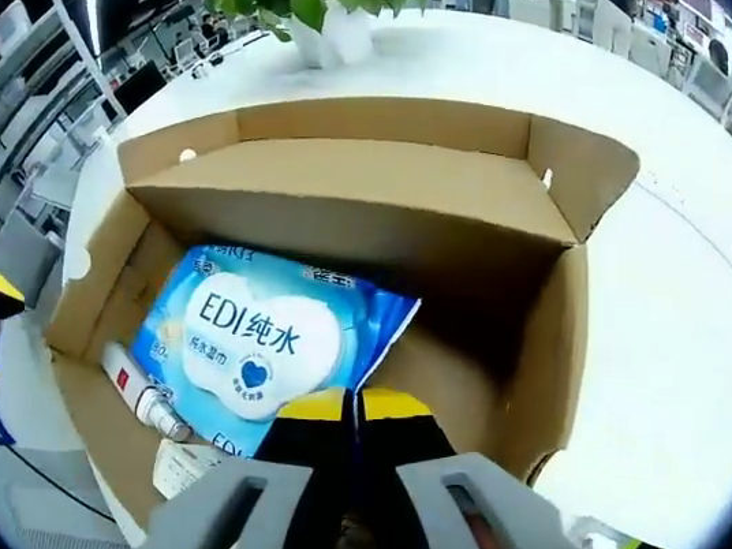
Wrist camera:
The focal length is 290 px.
**depth from camera for the surface at (518,53)
Report lengths in cm. Answer in JSON.**
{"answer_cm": 33.6}

**How far is the surface at (553,234) from where the picture was taken (cm)? Answer in JSON.**
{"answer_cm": 7.7}

**How far is the surface at (499,178) from where the picture was taken (cm)? Answer in JSON.**
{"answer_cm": 13.1}

**i need the depth for the surface at (490,208)
Report lengths in cm. Answer in JSON.**
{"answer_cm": 9.3}

